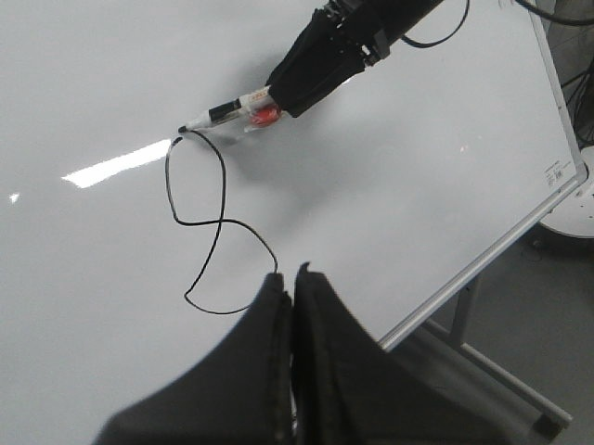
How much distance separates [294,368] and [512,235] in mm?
560

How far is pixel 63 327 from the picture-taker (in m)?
0.334

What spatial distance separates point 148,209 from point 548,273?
1.666 metres

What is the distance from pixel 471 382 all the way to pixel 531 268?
1.889 ft

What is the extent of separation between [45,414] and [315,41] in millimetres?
330

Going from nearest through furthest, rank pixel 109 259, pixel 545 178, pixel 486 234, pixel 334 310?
pixel 334 310 → pixel 109 259 → pixel 486 234 → pixel 545 178

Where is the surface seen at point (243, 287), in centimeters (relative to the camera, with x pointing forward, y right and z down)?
(41.3, -4.9, 7.8)

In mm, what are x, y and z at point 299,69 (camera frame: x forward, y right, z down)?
(339, 1, -99)

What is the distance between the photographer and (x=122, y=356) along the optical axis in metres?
0.356

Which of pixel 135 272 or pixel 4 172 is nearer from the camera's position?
pixel 4 172

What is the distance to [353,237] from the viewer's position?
473mm

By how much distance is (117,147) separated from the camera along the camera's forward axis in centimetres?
36.2

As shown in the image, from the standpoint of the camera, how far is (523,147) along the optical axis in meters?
0.609

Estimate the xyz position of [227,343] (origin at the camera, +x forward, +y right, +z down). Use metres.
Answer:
(0.086, -0.013, 0.027)

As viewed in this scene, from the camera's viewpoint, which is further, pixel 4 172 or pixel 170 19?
pixel 170 19

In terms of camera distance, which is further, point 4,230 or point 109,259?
point 109,259

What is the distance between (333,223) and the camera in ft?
1.515

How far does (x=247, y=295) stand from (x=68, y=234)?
0.157 meters

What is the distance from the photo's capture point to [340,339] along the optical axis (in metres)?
0.088

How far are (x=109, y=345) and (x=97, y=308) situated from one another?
0.030 m

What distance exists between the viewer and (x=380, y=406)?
0.064m

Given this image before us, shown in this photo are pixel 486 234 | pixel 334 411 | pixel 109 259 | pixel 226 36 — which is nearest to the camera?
pixel 334 411

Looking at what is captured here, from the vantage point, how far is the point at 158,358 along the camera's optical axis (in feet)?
1.219
